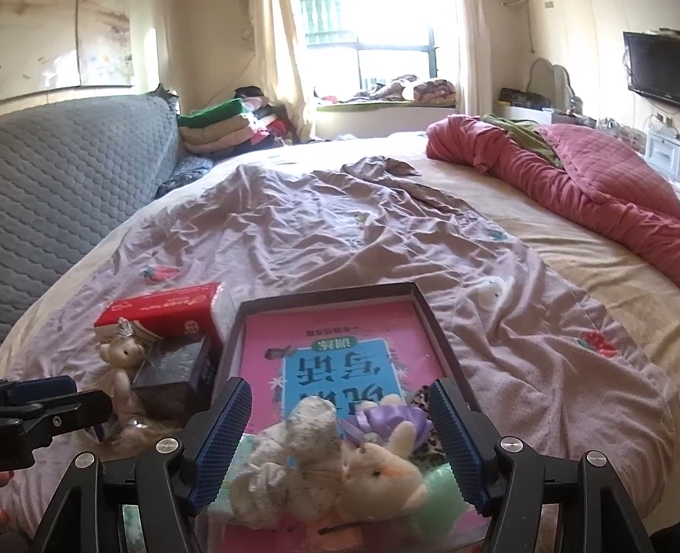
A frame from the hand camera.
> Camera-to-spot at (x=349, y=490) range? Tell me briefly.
Close to 156 mm.
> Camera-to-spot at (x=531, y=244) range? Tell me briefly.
Close to 518 mm.
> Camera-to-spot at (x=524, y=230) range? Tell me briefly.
Close to 574 mm.
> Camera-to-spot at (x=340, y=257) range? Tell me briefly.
Close to 485 mm.
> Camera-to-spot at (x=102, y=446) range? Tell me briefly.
Close to 218 mm.
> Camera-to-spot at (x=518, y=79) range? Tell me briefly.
Close to 2430 mm.
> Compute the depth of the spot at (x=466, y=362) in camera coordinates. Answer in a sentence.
The depth is 286 mm.
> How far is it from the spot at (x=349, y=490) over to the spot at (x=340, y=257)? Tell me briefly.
Somewhere around 365 mm.
